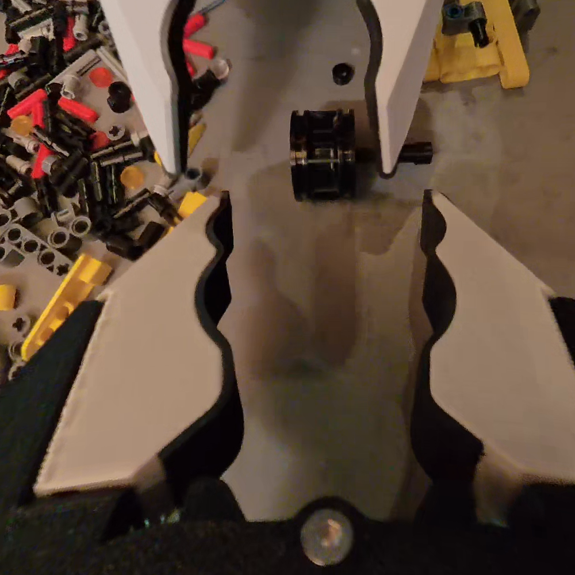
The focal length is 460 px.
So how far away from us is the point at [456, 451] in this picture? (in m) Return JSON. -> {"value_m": 0.070}
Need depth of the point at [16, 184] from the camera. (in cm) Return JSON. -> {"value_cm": 17.5}
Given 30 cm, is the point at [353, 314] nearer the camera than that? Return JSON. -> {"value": true}
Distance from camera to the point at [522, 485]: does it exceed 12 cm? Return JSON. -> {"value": false}
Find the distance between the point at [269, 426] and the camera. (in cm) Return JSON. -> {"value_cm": 15.3}
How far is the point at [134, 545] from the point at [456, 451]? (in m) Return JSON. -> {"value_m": 0.044}
